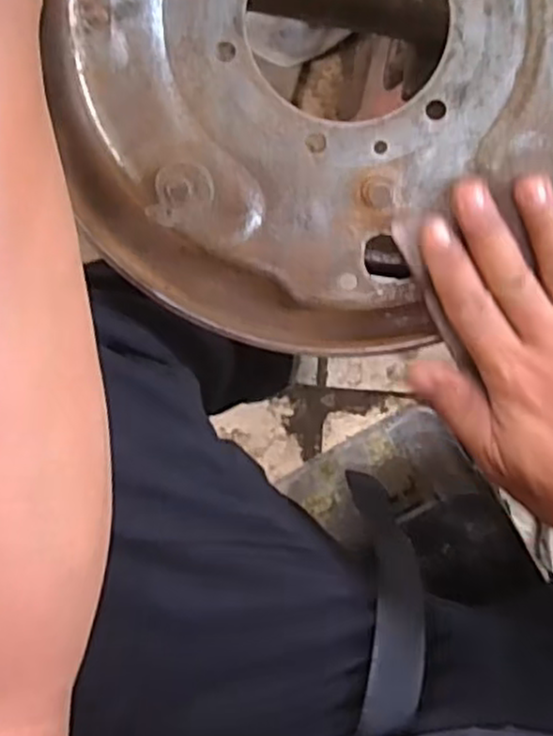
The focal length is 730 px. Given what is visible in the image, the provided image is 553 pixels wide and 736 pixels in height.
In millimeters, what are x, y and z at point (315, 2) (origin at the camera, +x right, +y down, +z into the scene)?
(20, -186, 347)

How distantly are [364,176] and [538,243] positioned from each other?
0.280ft

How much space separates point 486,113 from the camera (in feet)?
1.037

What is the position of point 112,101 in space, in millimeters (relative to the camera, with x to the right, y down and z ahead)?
(-74, -120, 318)

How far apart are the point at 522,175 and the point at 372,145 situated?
0.070 m

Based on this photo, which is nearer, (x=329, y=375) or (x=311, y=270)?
(x=311, y=270)

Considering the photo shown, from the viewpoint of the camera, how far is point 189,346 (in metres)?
0.433

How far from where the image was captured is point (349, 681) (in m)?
0.345

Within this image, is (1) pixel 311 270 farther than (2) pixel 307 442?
No

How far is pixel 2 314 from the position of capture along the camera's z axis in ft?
0.646

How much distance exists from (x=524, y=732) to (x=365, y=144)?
276 mm

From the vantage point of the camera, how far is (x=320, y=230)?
1.095 feet

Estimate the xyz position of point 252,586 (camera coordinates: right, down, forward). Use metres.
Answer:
(-0.009, 0.089, 0.325)

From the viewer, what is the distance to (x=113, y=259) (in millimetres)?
342

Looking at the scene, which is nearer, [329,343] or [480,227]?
[480,227]

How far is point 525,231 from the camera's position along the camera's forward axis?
0.323 metres

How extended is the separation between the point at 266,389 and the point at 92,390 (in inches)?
16.12

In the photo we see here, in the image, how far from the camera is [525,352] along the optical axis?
313 millimetres

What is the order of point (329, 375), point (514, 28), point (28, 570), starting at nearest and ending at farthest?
point (28, 570), point (514, 28), point (329, 375)

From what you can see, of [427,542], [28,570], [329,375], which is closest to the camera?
[28,570]

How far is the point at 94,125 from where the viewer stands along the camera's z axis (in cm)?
32.9

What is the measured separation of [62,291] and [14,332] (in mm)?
18

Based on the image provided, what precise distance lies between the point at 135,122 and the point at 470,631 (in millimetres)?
322
